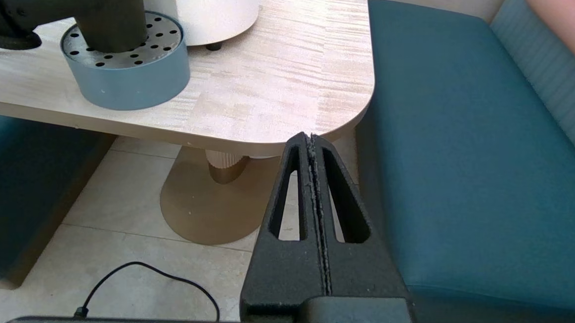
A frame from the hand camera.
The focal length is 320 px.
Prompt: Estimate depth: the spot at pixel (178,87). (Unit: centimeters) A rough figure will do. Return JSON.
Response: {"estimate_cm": 34}

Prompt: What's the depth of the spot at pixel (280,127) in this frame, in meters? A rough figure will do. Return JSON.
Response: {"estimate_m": 0.33}

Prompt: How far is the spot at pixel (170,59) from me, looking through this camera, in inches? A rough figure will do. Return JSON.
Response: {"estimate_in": 12}

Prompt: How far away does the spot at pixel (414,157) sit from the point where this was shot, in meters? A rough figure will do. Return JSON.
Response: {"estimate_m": 0.75}

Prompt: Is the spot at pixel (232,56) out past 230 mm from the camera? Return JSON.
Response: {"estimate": true}

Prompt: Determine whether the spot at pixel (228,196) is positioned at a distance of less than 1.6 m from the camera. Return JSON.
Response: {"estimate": true}

